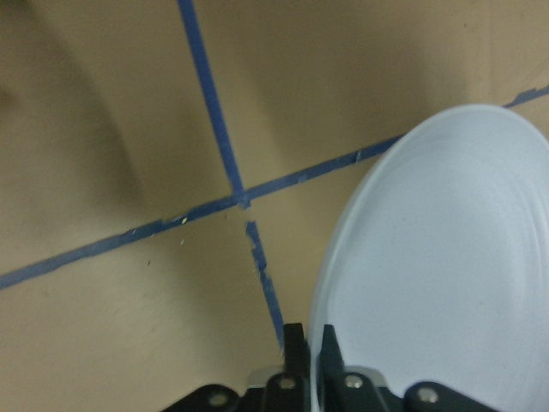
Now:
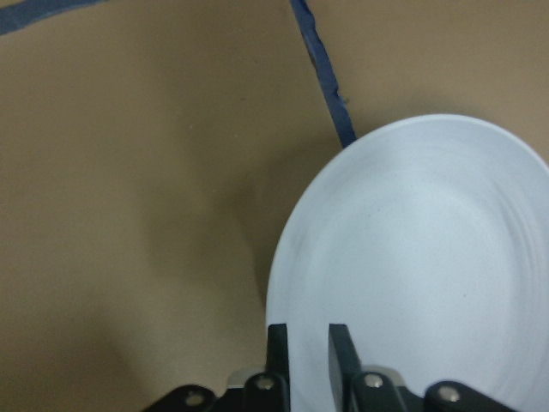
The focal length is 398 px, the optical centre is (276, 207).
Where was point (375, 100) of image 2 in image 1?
out of view
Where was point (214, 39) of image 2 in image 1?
out of view
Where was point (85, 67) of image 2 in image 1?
out of view
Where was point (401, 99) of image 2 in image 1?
out of view
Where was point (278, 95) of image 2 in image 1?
out of view
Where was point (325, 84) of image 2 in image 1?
out of view
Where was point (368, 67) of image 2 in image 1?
out of view
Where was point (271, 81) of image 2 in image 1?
out of view
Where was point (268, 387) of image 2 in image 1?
on the gripper
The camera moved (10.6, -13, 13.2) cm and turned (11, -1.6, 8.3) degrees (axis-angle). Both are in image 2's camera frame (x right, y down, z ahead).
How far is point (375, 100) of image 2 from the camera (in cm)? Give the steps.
Same point in image 1: out of view, so can't triangulate
Depth ≈ 22.0 cm
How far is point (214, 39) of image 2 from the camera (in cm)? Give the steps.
Same point in image 1: out of view, so can't triangulate
Depth ≈ 19.1 cm
